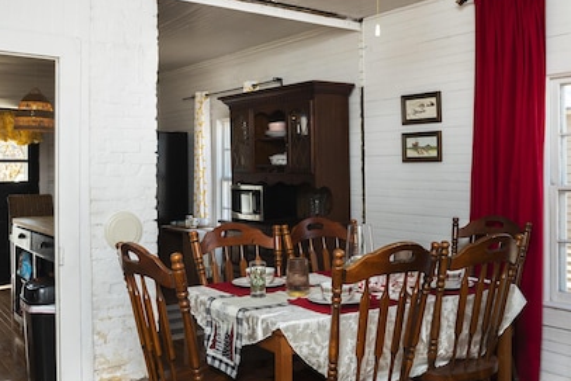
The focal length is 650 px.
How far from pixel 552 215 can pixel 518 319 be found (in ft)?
2.23

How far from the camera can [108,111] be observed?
13.4 feet

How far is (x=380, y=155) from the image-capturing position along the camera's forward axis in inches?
200

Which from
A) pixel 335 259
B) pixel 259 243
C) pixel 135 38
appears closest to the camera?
pixel 335 259

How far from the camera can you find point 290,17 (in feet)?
16.1

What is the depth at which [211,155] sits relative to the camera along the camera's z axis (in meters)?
7.35

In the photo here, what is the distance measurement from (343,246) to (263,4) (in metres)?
1.86

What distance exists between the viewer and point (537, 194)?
3.82 metres

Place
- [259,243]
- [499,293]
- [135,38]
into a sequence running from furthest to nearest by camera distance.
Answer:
[135,38] > [259,243] > [499,293]

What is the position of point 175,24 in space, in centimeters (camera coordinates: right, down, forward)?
(-93, -141, 560)

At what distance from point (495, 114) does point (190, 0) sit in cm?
218

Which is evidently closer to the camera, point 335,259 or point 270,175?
point 335,259

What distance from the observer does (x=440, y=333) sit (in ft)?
9.40

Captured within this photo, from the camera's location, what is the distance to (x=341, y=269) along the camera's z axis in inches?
90.1

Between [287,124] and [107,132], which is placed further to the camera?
[287,124]

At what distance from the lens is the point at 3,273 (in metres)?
7.72

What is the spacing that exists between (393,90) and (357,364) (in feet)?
9.67

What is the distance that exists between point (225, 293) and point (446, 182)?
2.17m

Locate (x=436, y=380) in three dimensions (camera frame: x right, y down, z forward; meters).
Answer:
(0.64, 0.81, 2.72)

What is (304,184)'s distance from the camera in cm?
556

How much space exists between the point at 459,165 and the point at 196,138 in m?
3.66

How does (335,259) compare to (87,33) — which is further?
(87,33)

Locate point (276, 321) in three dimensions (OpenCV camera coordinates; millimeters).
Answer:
(-33, 493, 2450)
